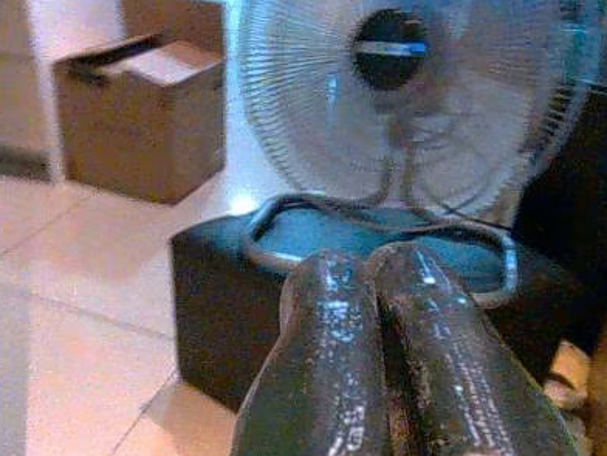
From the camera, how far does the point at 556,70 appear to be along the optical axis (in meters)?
0.711

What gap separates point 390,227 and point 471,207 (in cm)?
13.2

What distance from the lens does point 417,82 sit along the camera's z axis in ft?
2.423

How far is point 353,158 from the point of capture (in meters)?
0.849

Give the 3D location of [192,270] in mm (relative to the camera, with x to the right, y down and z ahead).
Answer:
(-158, 62, 904)

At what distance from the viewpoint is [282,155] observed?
0.856m

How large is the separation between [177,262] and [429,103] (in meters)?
0.422

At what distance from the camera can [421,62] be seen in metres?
0.721

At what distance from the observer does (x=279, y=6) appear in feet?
2.550

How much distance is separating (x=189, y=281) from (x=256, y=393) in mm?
861

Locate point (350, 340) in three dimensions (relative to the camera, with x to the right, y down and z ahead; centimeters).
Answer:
(0.5, 1.3, 7.1)

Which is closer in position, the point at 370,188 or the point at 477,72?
the point at 477,72

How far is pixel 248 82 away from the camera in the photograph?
831 mm

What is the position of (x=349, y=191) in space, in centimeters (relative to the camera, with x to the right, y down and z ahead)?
(6.6, -5.1, 89.2)

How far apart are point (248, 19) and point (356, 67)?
0.171 metres

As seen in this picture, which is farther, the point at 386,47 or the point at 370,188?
the point at 370,188

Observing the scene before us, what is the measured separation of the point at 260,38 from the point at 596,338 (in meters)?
0.725

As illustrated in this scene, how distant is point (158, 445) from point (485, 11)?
75.2 centimetres

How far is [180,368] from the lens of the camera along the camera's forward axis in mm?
1023

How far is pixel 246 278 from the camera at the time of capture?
0.851 metres
